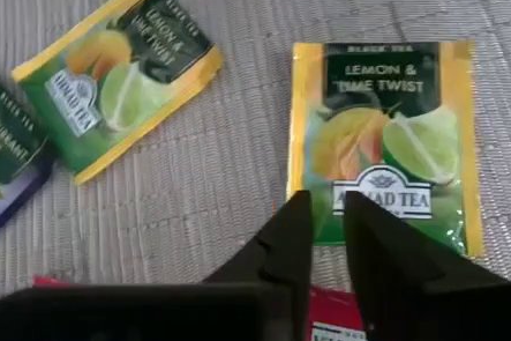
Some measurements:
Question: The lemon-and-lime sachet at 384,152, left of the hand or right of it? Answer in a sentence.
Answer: From the hand's current position, the lemon-and-lime sachet at 384,152 is to the right.

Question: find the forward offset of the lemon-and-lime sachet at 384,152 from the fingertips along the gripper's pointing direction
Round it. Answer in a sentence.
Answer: The forward offset of the lemon-and-lime sachet at 384,152 from the gripper's fingertips along the gripper's pointing direction is 0.02 meters.

